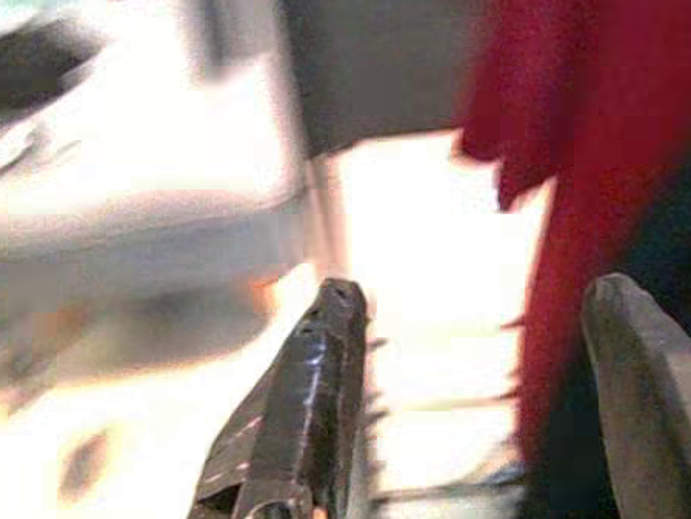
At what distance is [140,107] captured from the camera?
83.0 centimetres

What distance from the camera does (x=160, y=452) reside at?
902 millimetres

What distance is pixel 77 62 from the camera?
2.958 feet

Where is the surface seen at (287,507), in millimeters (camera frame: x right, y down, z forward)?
(-6, 24, 63)

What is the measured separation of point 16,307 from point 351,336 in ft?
2.868

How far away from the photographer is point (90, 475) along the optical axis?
2.931 feet

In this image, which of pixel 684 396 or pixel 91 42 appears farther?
pixel 91 42

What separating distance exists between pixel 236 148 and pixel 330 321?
0.718 metres

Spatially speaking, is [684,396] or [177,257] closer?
[684,396]

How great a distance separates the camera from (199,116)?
32.03 inches

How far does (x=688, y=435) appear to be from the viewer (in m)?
0.066

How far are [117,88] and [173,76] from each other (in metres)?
0.073

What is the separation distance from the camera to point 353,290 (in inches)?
3.96

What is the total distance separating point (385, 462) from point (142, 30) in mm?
714

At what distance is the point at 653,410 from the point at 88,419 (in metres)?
0.984

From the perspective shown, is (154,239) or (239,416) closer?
(239,416)

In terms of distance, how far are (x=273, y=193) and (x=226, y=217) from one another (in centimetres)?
6.4

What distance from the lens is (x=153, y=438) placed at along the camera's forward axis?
91.5cm

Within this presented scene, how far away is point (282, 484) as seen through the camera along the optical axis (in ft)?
0.212

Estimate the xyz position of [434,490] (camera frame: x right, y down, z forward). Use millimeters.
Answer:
(118, 302, 825)

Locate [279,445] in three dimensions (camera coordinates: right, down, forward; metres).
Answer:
(-0.007, 0.020, 0.068)
